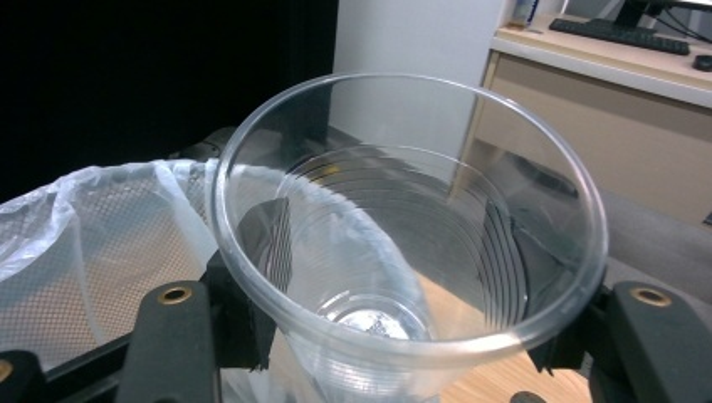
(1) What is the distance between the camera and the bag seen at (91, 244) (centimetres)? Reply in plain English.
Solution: The z-distance from the camera to the bag seen at (91, 244) is 23.7 centimetres.
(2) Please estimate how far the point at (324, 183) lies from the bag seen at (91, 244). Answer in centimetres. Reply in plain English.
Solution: The estimated distance from the bag seen at (91, 244) to the point at (324, 183) is 18.2 centimetres.
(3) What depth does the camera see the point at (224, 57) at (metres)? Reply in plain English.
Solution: From the lens, the point at (224, 57) is about 1.392 metres away.
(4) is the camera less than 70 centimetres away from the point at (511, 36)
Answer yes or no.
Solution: no
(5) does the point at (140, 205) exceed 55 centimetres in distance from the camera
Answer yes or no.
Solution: no
